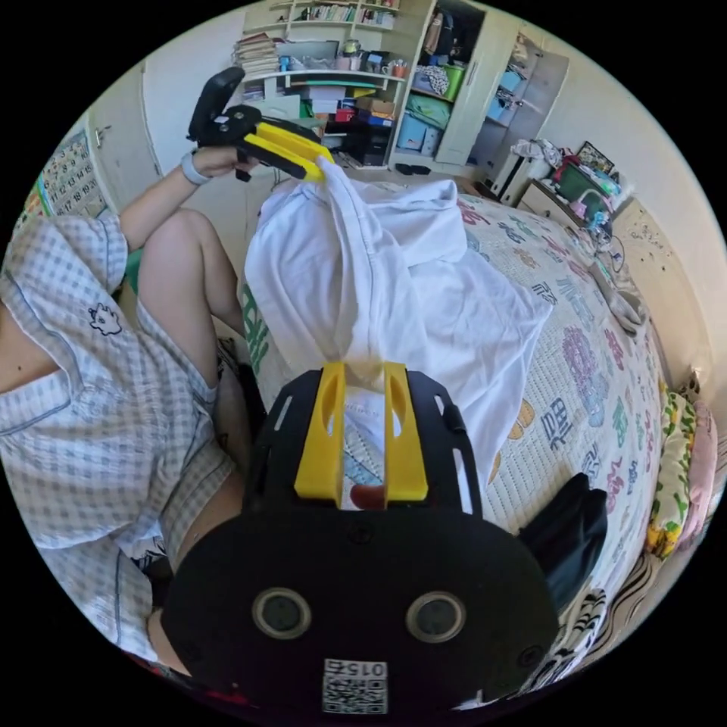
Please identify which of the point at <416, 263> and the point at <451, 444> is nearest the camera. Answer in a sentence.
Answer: Depth-wise, of the point at <416, 263> and the point at <451, 444>, the nearer is the point at <451, 444>.
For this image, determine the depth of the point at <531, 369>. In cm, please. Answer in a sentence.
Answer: In camera coordinates, the point at <531, 369> has a depth of 22.9 centimetres.
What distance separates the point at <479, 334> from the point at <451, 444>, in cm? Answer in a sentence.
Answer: A string stretched from the point at <479, 334> to the point at <451, 444> would measure 20.3 centimetres.
